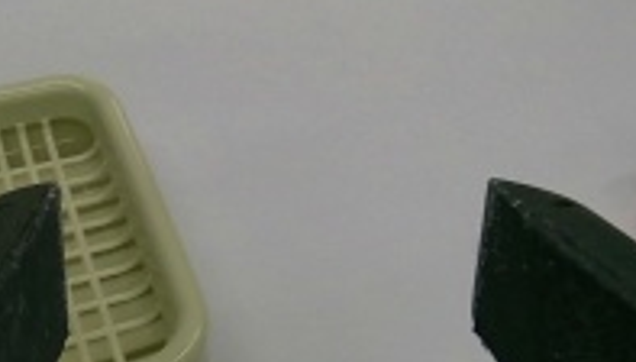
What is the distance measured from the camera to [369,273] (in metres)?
0.242

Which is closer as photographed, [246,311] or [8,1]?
[246,311]

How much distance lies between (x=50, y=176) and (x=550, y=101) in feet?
0.703

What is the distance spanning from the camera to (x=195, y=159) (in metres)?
0.261

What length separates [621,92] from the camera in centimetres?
33.6

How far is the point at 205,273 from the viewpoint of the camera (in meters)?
0.228

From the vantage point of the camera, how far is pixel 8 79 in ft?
0.893

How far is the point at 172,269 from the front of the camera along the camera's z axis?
0.621ft

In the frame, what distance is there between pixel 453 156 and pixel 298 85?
70 mm

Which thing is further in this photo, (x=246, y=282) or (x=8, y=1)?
(x=8, y=1)

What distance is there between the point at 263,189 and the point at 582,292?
18.2 centimetres

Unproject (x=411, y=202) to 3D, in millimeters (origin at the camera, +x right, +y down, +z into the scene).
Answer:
(33, 8, 267)

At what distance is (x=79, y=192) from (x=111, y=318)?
2.02 inches

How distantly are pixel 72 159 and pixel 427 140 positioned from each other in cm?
14.1

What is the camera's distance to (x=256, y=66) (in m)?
0.305

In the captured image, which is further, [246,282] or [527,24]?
[527,24]

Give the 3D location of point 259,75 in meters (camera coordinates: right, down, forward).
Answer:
(-0.026, -0.045, 0.301)

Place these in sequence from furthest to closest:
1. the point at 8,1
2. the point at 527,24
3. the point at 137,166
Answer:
1. the point at 527,24
2. the point at 8,1
3. the point at 137,166

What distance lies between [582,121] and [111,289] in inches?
8.42

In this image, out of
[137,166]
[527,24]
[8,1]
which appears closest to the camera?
[137,166]

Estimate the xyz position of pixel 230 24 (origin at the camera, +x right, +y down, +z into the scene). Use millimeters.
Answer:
(-41, -72, 323)

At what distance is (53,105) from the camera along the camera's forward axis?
0.231m

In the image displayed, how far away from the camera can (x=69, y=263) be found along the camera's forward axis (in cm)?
20.4
